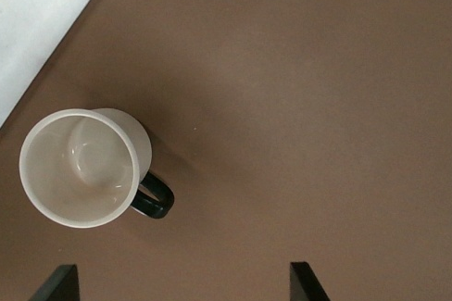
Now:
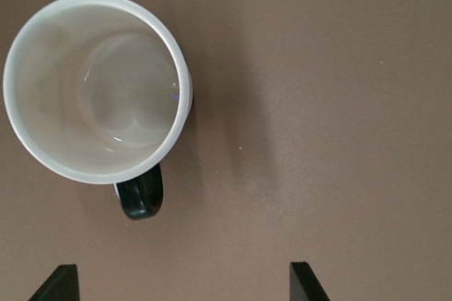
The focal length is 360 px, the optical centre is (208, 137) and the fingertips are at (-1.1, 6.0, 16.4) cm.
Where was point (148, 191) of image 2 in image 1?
[160, 198]
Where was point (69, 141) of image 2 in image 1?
[94, 206]
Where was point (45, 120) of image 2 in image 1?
[72, 206]
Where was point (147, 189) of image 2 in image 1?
[158, 197]
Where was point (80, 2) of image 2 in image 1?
[35, 133]
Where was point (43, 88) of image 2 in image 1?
[57, 190]
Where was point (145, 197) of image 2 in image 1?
[159, 202]
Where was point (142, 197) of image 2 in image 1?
[155, 203]
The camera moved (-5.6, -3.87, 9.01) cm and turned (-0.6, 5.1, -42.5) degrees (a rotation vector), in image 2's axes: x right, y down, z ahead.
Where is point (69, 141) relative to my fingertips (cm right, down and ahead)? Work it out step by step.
Same point in image 1: (94, 206)
Lens distortion: small
Without the rotation = (94, 206) rotated by (0.6, -5.1, 42.5) degrees = (44, 95)
Parallax in y = 95 - 141 = -46 px
Pixels from centre = 95 - 137 = -42 px
Depth = (focal length × move down - pixels from centre × move ahead) / parallax = (360 × (-3.87) - (-42) × 9.01) / (-46) = (-1393.2 - (-378.42)) / (-46) = -1014.78 / (-46) = 22.1 cm
Right of the camera = (x - centre x) × depth / focal length = (69 - 208) × 22.1 / 360 = -8.5 cm
Down from the camera = (y - centre y) × depth / focal length = (141 - 137) × 22.1 / 360 = 0.2 cm
Offset = (right, down, depth) - fingertips = (-8.5, 0.2, 22.1) - (-1.1, 6.0, 16.4) = (-7.4, -5.8, 5.7) cm
Between the fingers? no
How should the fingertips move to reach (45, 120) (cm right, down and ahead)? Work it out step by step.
Same point in image 1: (72, 206)
Lens distortion: small
Without the rotation = (72, 206) rotated by (0.6, -5.1, 42.5) degrees = (27, 79)
Parallax in y = 79 - 120 = -41 px
Pixels from centre = 79 - 137 = -58 px
Depth = (focal length × move down - pixels from centre × move ahead) / parallax = (360 × (-3.87) - (-58) × 9.01) / (-41) = (-1393.2 - (-522.58)) / (-41) = -870.62 / (-41) = 21.2 cm
Right of the camera = (x - centre x) × depth / focal length = (45 - 208) × 21.2 / 360 = -9.6 cm
Down from the camera = (y - centre y) × depth / focal length = (120 - 137) × 21.2 / 360 = -1.0 cm
Offset = (right, down, depth) - fingertips = (-9.6, -1.0, 21.2) - (-1.1, 6.0, 16.4) = (-8.5, -7.0, 4.8) cm
Between the fingers? no
